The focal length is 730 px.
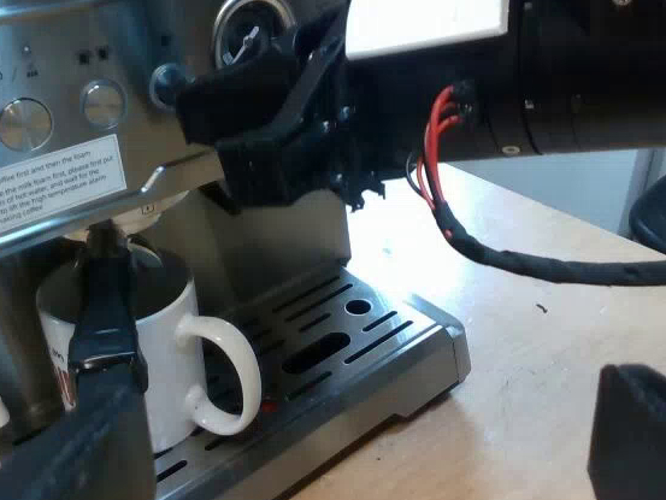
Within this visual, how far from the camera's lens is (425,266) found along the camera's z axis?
2.227 feet

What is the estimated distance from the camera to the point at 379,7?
0.225 metres

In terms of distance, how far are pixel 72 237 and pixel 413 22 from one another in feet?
0.657

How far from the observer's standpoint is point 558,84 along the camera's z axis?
0.681 ft

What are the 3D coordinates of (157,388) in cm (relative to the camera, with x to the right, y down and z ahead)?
(-9.3, 7.4, 38.9)

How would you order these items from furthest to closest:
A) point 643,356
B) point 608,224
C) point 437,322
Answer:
point 608,224 > point 643,356 > point 437,322

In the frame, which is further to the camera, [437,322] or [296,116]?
[437,322]

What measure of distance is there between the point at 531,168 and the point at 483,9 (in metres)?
1.405

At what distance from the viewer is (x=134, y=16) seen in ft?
0.904

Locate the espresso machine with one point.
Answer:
(63, 31)

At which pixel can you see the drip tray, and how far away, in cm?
[364, 345], 49.3 cm

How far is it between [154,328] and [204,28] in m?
0.151

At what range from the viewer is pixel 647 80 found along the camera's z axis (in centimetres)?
19.8

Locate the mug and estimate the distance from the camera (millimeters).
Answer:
(159, 345), 376 millimeters

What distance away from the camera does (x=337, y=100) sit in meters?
0.220

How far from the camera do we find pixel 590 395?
0.534 metres

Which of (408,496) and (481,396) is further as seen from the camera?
(481,396)

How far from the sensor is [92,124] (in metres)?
0.280

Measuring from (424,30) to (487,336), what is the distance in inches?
16.27

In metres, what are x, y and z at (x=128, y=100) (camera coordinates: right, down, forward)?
(-0.079, -0.057, 0.286)
